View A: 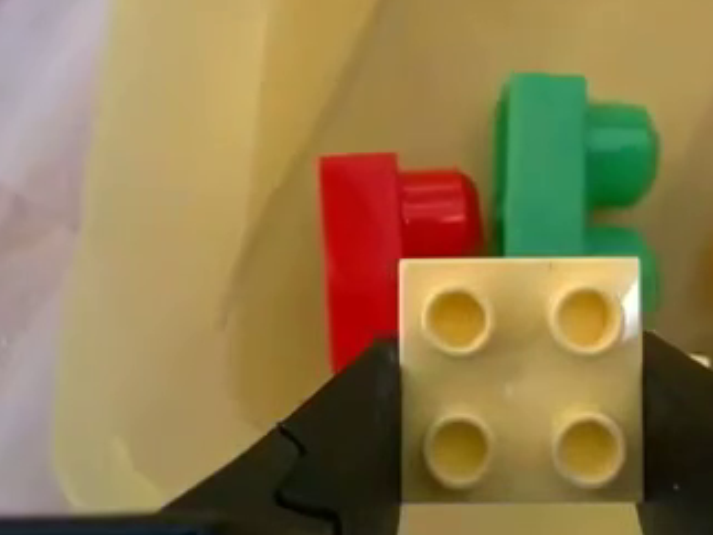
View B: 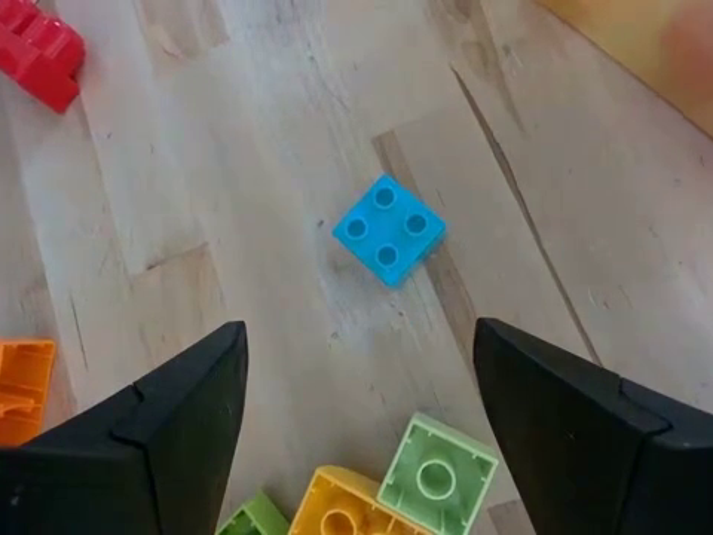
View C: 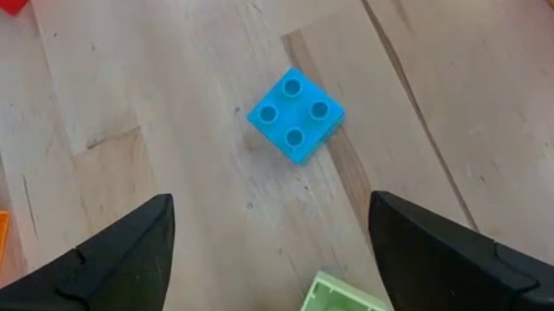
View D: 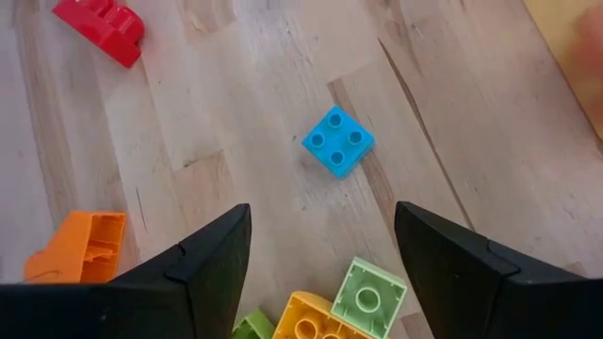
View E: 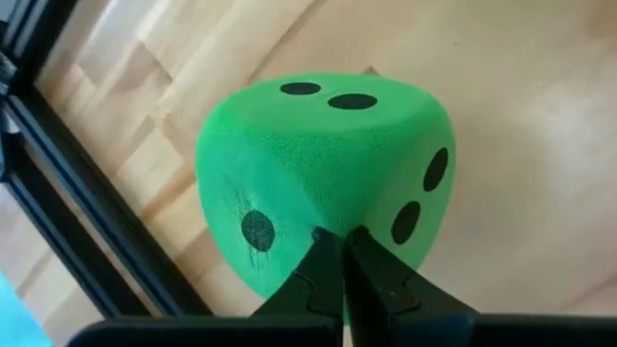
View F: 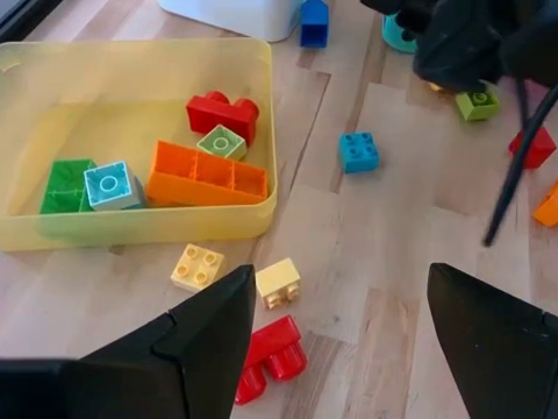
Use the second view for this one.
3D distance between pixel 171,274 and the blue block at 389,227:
10.9 centimetres.
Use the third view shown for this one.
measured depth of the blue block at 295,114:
18.5 centimetres.
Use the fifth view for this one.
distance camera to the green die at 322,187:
10.2 centimetres.
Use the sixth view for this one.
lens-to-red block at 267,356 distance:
25.8 centimetres.
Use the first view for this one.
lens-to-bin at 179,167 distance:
21.9 centimetres.
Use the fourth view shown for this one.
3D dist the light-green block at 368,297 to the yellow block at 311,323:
3.7 centimetres.
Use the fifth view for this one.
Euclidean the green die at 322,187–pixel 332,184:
0.3 centimetres.
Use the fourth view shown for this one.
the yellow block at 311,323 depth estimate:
17.7 centimetres.
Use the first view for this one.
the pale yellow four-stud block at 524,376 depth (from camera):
9.0 centimetres.
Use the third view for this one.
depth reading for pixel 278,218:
20.3 centimetres.
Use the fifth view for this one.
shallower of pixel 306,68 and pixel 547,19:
Pixel 547,19.
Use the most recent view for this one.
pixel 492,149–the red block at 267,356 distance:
30.3 centimetres.
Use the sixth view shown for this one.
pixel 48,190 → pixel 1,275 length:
8.1 centimetres.
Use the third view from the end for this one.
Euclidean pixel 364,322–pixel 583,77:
18.5 centimetres.
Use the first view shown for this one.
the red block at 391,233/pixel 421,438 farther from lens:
The red block at 391,233.
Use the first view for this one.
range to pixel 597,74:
20.0 centimetres.
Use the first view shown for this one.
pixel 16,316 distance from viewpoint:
22.3 centimetres.
